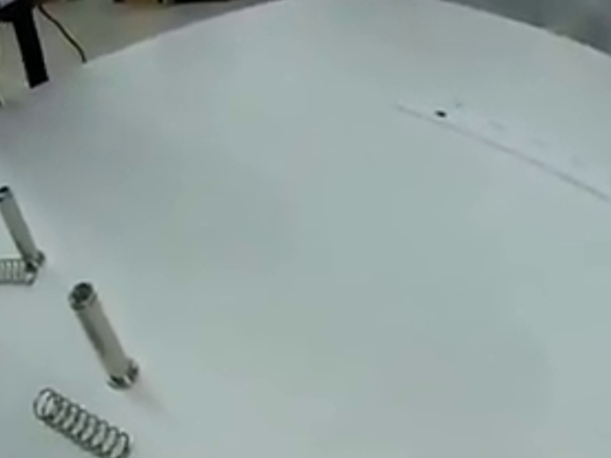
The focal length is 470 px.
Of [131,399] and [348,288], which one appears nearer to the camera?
[131,399]

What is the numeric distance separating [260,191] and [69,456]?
0.21 m

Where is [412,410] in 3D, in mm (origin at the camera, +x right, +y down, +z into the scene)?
(48, 79, 191)

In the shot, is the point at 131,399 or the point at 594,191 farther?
the point at 594,191

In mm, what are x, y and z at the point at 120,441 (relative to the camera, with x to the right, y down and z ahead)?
(-82, 90, 178)

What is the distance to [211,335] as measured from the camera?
22.5 cm

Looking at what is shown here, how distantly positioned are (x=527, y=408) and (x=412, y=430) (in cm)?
5.9

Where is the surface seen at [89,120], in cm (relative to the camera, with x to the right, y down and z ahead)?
(-21.9, -11.9, 43.8)

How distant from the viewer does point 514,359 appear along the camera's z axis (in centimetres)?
21.1

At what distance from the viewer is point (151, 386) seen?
0.20 m

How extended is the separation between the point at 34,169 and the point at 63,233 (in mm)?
121

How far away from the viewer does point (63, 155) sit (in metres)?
0.38

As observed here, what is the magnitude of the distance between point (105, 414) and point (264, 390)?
7.6cm

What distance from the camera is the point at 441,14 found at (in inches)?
31.65

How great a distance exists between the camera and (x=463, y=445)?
17.6cm

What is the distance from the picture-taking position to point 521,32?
0.76 m

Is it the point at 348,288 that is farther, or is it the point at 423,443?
the point at 348,288

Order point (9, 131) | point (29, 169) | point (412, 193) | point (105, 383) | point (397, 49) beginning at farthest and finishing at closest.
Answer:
point (397, 49) → point (9, 131) → point (29, 169) → point (412, 193) → point (105, 383)

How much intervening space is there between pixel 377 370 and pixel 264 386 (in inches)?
2.09

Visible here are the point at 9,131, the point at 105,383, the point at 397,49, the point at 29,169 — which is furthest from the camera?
the point at 397,49

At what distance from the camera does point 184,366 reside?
21.0 cm

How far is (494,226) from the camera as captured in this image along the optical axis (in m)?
0.29

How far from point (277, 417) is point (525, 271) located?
17.2 centimetres
